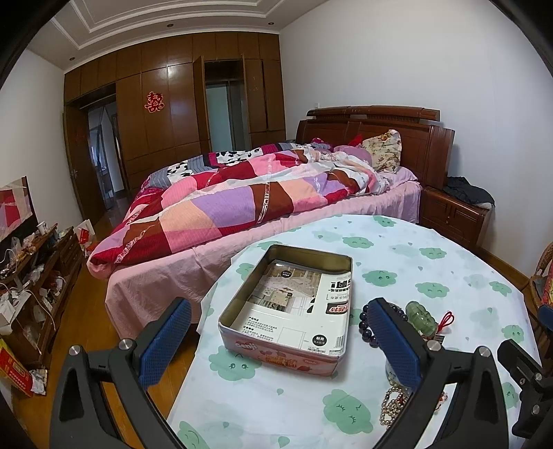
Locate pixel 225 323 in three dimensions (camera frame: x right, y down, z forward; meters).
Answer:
(-0.068, 0.110, 0.251)

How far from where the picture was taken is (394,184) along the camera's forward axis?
1273 millimetres

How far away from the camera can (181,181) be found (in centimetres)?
102.5

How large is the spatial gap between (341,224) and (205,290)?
56.4 cm

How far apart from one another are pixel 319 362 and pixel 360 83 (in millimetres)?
2487

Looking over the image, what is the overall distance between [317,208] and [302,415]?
3.023ft

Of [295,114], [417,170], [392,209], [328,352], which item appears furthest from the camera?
[295,114]

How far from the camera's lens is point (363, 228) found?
19.70 inches

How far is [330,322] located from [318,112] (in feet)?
8.81

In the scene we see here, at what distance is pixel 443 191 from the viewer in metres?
1.17

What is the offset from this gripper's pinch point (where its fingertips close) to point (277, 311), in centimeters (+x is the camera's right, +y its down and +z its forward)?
(-0.1, 7.4, 17.4)

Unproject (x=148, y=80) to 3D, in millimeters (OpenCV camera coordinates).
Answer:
(-1845, -2237, 1953)

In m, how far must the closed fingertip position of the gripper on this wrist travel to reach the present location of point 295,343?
0.16

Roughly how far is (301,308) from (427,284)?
24.1 centimetres

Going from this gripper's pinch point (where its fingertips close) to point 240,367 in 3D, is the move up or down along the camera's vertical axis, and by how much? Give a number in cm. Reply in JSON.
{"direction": "down", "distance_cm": 12.2}

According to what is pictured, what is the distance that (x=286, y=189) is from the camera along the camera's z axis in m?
1.00

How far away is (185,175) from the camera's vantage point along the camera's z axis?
1.49 metres

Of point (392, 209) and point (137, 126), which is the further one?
point (137, 126)

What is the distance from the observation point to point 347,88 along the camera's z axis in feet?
6.21

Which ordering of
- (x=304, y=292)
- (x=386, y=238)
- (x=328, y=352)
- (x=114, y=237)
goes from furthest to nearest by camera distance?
(x=114, y=237) → (x=386, y=238) → (x=304, y=292) → (x=328, y=352)

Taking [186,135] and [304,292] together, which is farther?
[186,135]

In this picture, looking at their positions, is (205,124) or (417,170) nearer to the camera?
(417,170)

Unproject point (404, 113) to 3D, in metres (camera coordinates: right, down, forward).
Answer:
(1.052, -1.043, 1.320)

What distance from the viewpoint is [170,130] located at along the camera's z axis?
2491mm

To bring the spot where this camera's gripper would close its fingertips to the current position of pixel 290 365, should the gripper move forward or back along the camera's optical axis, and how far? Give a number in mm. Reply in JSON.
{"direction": "forward", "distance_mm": 84}

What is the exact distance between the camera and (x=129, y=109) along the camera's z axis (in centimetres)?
201.7

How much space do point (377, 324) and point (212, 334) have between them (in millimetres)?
243
